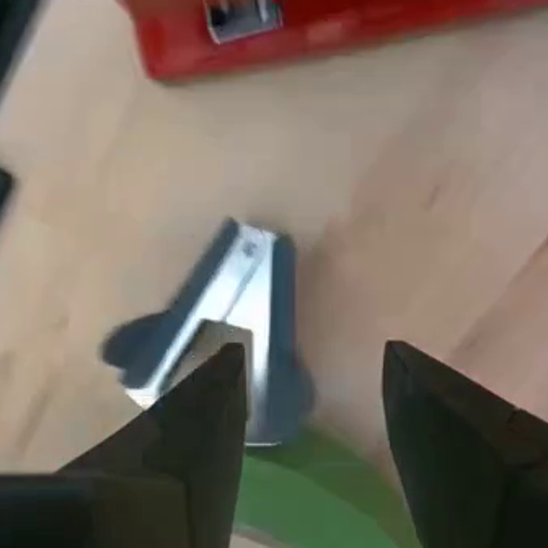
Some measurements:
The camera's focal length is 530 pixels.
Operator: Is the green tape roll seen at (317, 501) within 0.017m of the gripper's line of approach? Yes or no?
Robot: No
